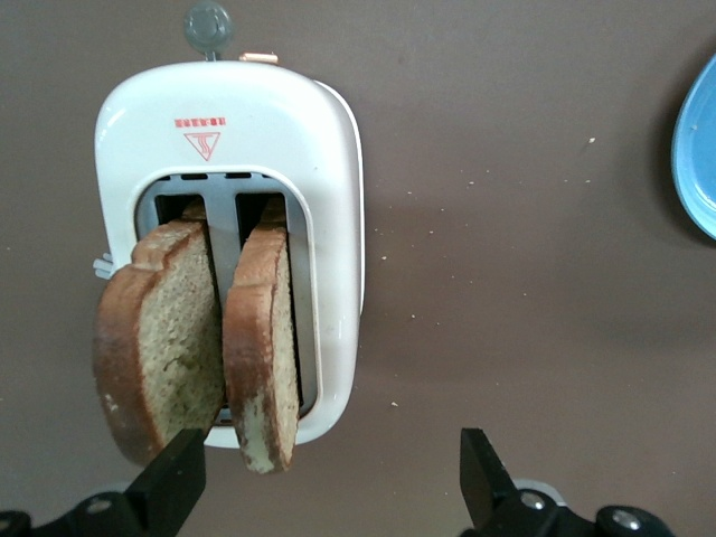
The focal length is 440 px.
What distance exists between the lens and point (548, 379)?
16.91 inches

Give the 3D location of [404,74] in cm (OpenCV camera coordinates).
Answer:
(3.3, -15.6, 33.8)

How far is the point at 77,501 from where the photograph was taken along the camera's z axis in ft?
1.599

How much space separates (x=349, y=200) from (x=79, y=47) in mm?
275

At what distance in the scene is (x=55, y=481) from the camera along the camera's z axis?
47.7cm

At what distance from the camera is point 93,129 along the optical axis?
0.351m

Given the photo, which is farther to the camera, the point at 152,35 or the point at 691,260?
the point at 691,260

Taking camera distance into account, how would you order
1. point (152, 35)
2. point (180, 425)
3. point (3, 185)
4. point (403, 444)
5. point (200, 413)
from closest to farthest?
1. point (180, 425)
2. point (200, 413)
3. point (152, 35)
4. point (3, 185)
5. point (403, 444)

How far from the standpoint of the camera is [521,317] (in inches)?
16.01

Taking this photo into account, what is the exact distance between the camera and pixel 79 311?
0.405 metres

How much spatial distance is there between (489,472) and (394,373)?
313mm

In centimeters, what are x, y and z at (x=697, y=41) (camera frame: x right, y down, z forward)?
(25.5, -17.6, 32.8)

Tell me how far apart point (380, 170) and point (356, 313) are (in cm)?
15.9

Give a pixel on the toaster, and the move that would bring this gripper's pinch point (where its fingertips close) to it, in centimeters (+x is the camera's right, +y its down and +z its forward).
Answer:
(336, 157), offset (-0.2, -11.8, 4.4)

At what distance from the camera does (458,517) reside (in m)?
0.493

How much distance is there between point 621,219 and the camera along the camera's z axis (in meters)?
0.374

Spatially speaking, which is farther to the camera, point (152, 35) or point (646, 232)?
point (646, 232)

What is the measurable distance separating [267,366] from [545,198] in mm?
299
